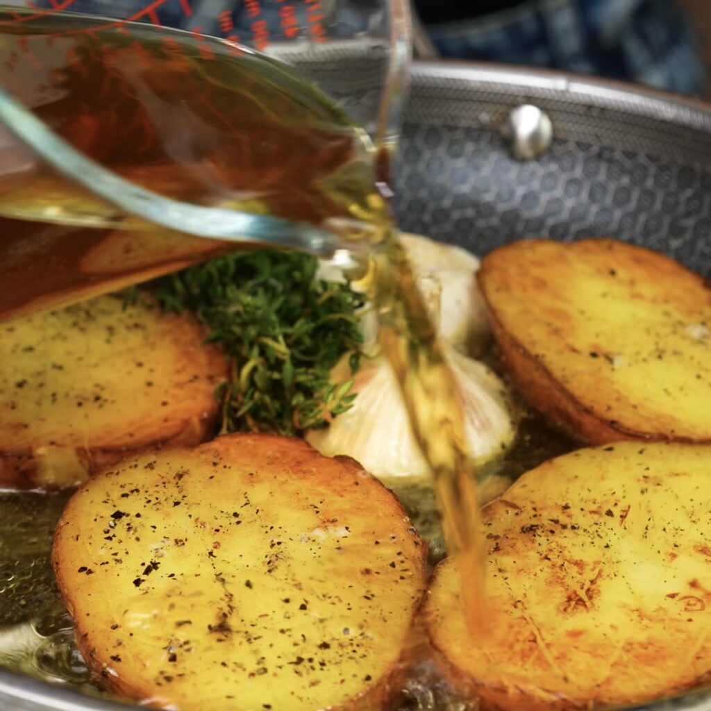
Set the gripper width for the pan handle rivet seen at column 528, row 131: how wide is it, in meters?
0.016 m.
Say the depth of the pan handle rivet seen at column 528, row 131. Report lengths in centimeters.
43.6 cm.
